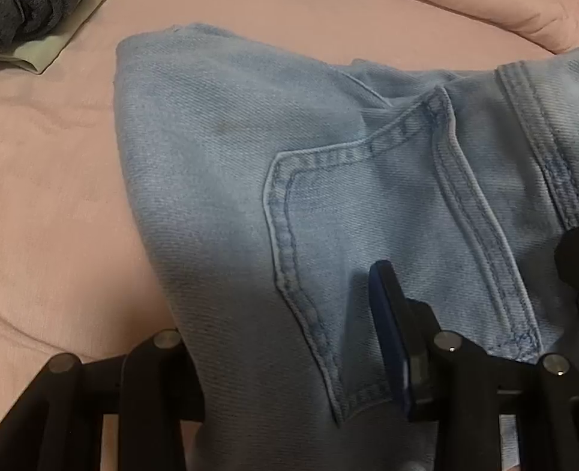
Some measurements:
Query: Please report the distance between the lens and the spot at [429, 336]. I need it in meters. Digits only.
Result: 0.089
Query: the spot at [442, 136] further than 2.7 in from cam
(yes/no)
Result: yes
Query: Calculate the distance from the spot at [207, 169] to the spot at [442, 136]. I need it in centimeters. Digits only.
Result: 9.0
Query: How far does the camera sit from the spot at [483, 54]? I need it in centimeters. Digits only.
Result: 32.0
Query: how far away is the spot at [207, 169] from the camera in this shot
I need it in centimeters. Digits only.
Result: 11.9
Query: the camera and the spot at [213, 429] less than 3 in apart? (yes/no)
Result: no
